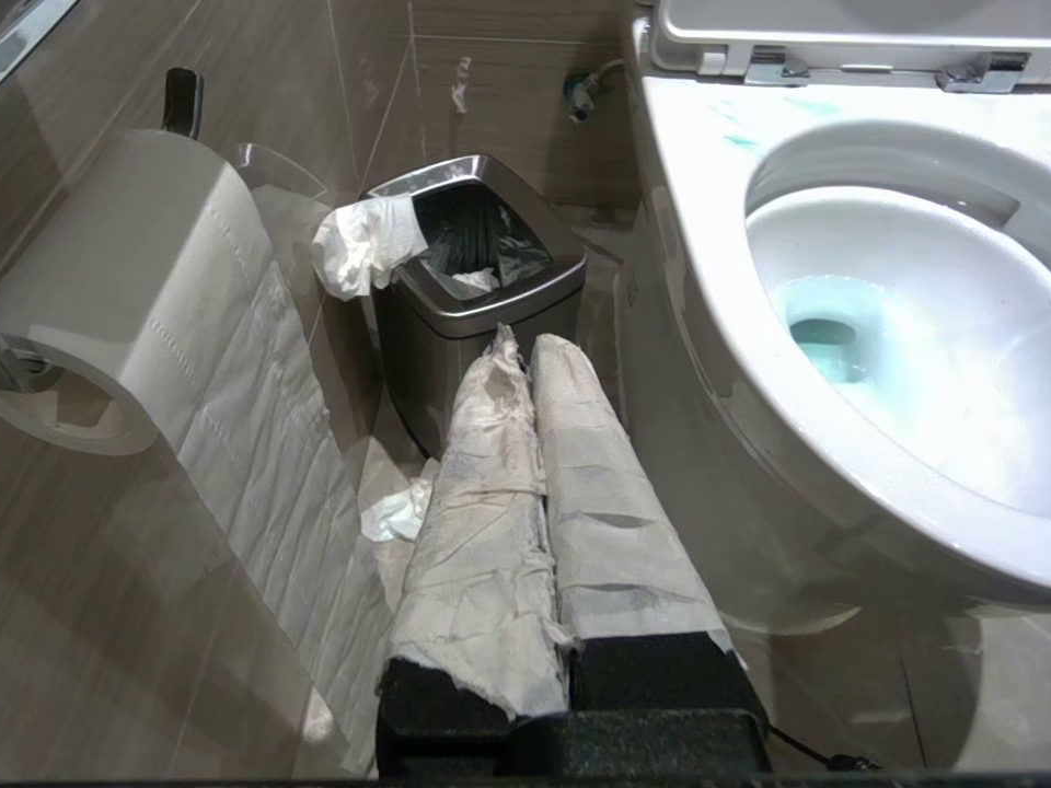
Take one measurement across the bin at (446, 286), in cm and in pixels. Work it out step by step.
Actual span ≈ 23.2 cm
Edge pixels: (380, 345), (544, 201)
Apparent span = √((544 - 380)² + (345 - 201)²) = 218 px
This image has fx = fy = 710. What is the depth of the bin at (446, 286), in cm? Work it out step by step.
Distance from the camera = focal length × actual span / apparent span = 710 × 23.2 / 218 = 75.6 cm
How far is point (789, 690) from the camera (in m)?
0.699
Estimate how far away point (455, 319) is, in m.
0.647
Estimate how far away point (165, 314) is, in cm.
22.9
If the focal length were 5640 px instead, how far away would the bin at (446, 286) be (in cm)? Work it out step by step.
Distance from the camera = focal length × actual span / apparent span = 5640 × 23.2 / 218 = 600.2 cm
